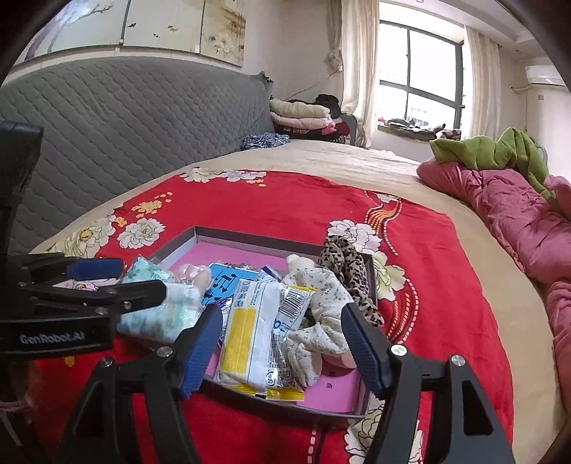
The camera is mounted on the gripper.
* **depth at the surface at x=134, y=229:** 385 millimetres.
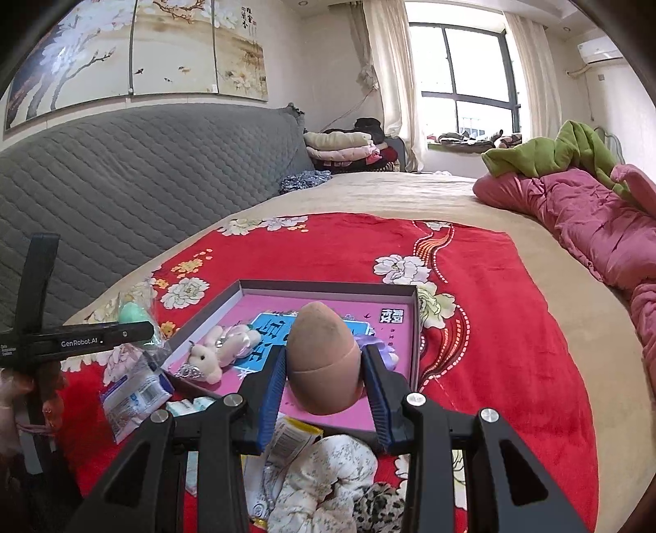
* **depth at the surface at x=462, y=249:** 476 millimetres.
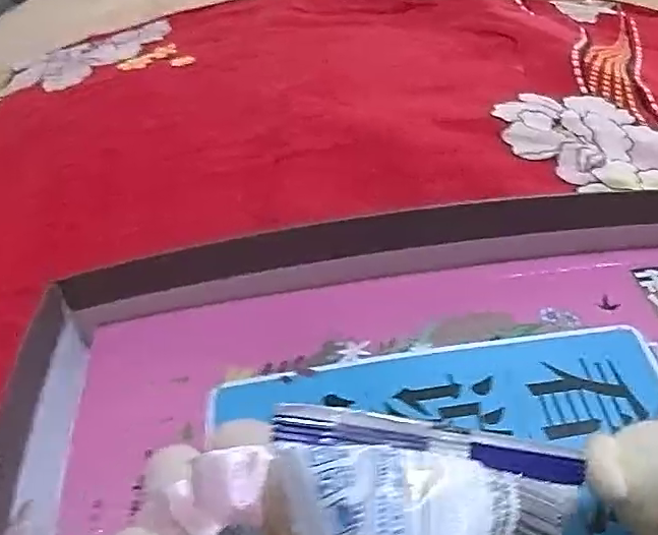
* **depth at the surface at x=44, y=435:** 220 millimetres.
